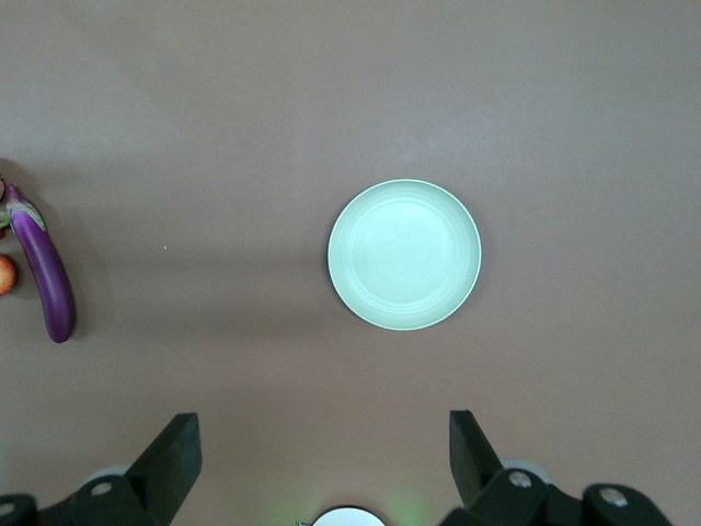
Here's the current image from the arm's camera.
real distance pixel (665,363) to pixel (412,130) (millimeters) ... 529
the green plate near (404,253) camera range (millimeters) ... 634
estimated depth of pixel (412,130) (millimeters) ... 611
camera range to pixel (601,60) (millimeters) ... 583
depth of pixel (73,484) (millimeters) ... 740
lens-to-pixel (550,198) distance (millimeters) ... 618
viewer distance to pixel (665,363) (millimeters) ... 651
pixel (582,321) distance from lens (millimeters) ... 646
